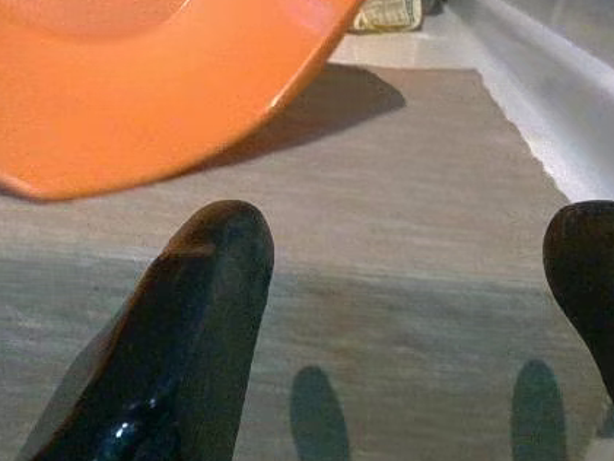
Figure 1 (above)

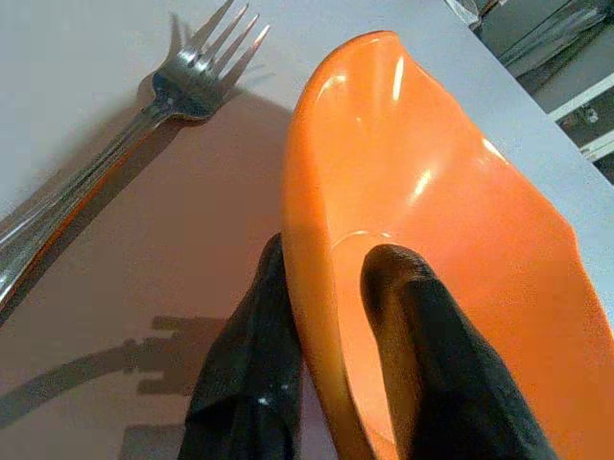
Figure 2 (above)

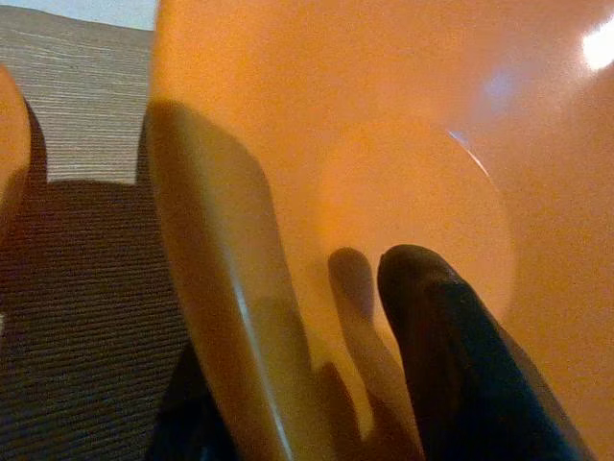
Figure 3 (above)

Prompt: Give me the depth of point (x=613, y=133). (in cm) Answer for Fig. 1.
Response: approximately 18.4 cm

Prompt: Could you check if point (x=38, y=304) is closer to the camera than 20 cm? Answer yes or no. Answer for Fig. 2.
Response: yes

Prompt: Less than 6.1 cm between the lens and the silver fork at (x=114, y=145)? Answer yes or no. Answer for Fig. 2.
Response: no

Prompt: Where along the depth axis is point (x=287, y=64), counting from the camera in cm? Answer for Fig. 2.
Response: approximately 19.7 cm

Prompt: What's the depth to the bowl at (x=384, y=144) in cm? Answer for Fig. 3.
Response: approximately 12.8 cm

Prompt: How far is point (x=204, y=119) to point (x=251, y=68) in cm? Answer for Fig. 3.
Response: approximately 1.9 cm

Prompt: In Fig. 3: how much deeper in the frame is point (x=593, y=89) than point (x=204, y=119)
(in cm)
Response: approximately 8.4 cm

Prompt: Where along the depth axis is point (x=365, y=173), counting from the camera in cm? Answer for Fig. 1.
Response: approximately 20.0 cm

